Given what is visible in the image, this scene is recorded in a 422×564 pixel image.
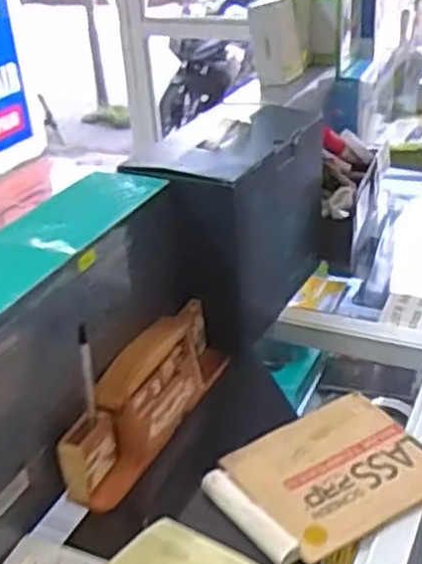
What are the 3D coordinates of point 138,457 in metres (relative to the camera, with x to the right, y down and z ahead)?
(-0.063, 0.153, 0.667)

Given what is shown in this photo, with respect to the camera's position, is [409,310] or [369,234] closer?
[409,310]

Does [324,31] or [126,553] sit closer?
[126,553]

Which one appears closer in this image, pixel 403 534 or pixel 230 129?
pixel 403 534

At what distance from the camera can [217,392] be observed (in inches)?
31.17

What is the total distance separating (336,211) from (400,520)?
421 millimetres

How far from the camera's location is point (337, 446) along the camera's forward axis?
669 mm

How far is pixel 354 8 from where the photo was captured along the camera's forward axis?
1.072 m

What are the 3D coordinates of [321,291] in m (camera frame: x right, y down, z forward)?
(0.199, 0.018, 1.364)

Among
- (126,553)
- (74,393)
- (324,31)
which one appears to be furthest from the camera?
(324,31)

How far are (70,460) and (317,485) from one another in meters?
0.204

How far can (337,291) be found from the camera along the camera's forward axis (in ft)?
4.403

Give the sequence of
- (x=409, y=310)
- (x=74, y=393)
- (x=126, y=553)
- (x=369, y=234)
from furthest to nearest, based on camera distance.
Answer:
(x=369, y=234)
(x=409, y=310)
(x=74, y=393)
(x=126, y=553)

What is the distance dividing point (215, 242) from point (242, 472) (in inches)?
9.00

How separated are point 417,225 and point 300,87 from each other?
90.0cm

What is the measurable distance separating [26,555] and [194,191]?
1.133 feet

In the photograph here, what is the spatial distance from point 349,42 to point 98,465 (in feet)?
2.380

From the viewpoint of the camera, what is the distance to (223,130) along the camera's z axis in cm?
79.8

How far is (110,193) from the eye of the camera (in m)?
0.717

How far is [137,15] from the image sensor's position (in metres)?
2.389

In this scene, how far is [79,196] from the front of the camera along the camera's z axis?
720 millimetres

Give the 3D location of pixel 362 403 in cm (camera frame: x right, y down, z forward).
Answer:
(14.3, 11.4, 71.4)

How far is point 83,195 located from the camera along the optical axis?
722mm
